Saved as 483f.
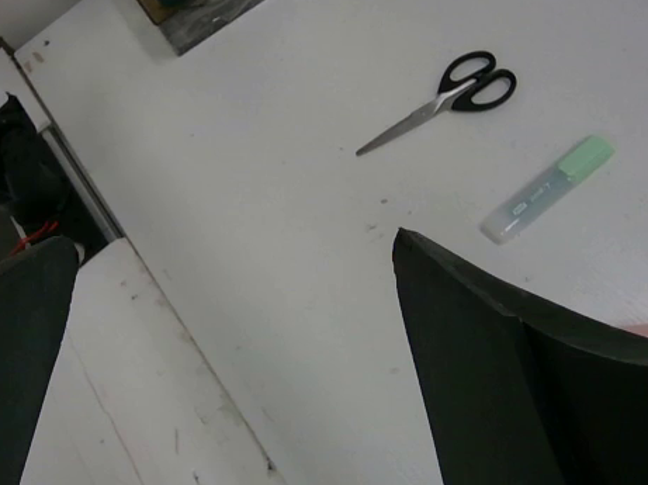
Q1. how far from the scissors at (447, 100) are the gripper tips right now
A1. Roughly 41.8 centimetres.

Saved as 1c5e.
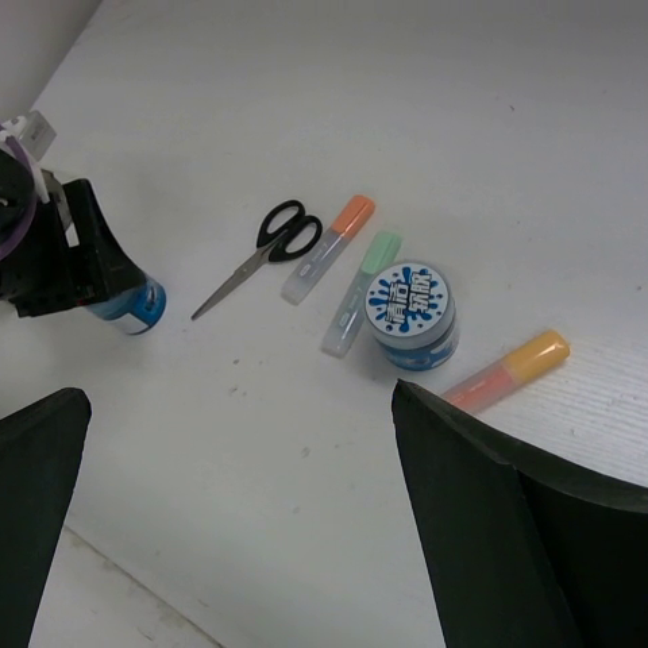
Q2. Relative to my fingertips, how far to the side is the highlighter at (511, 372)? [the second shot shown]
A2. It comes to 19.1 centimetres to the right.

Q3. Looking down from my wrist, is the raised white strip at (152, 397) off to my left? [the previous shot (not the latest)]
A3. yes

